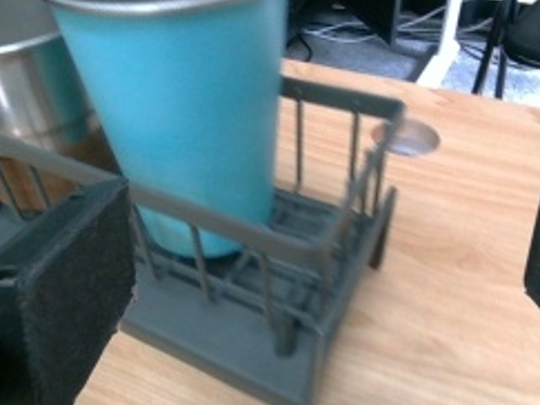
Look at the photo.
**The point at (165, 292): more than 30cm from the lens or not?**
no

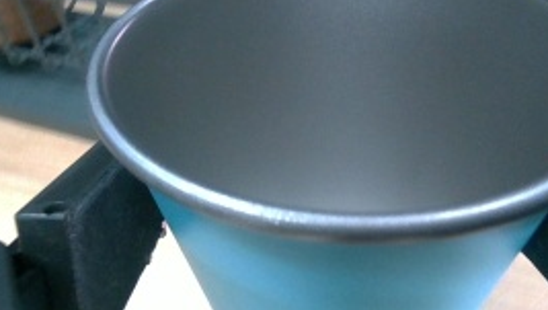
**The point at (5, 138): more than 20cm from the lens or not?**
yes

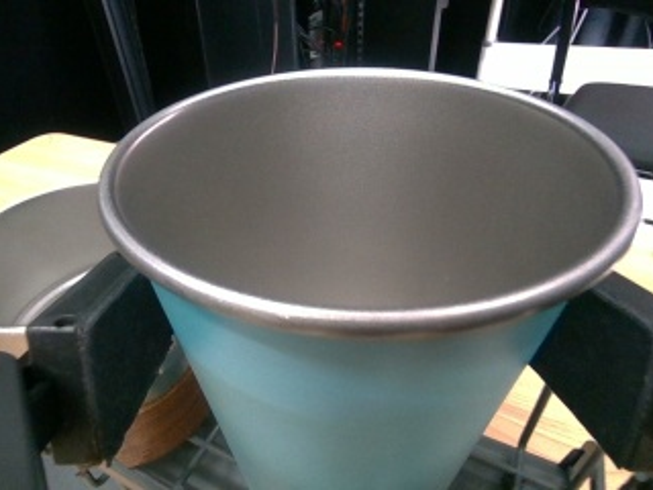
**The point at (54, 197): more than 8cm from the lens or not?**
yes

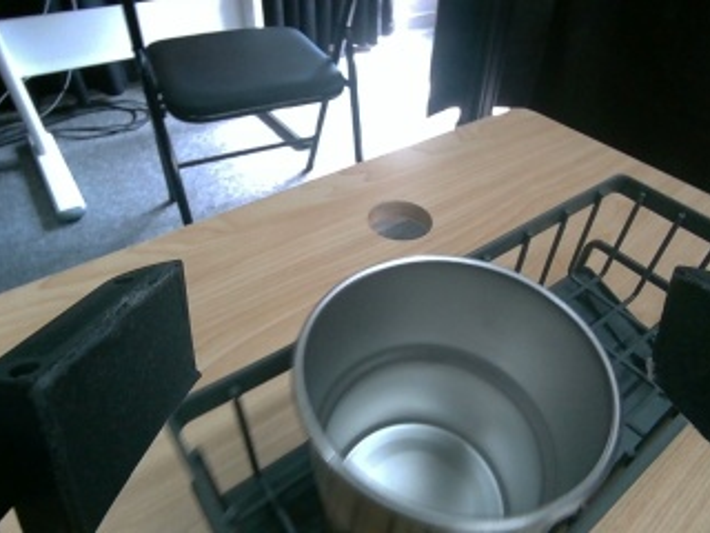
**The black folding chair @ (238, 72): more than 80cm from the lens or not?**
yes

